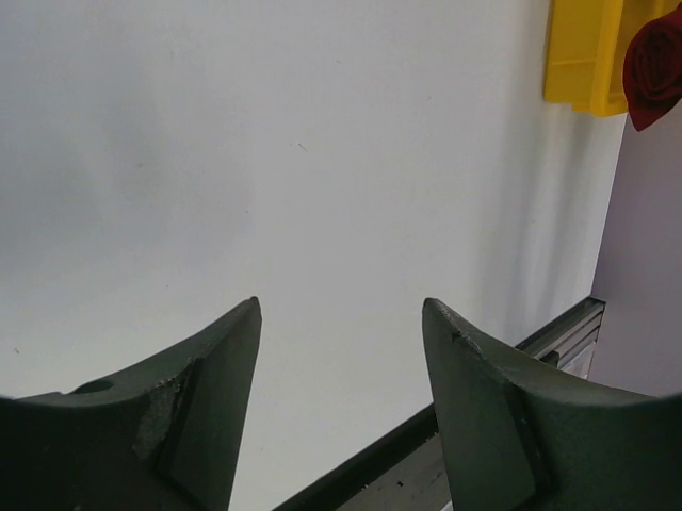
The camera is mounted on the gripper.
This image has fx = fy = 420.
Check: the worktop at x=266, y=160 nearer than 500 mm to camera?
Yep.
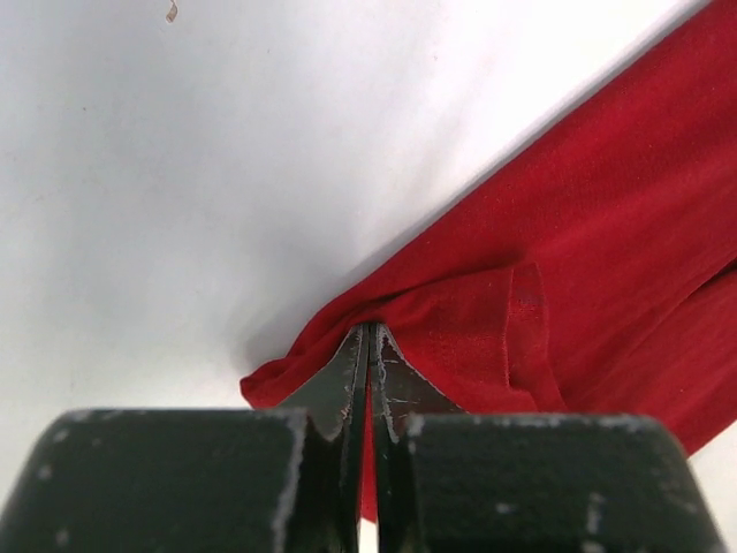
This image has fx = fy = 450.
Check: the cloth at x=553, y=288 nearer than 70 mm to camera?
Nope.
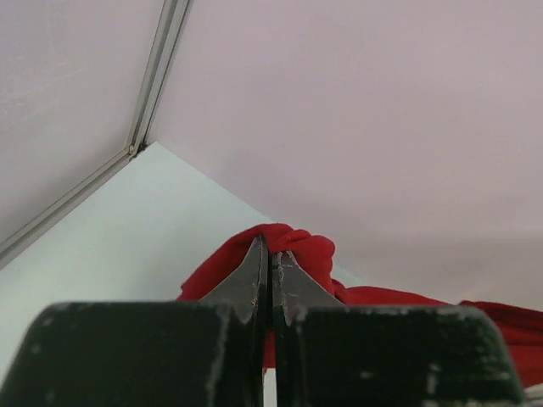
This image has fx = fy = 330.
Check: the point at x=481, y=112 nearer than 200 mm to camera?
Nope.
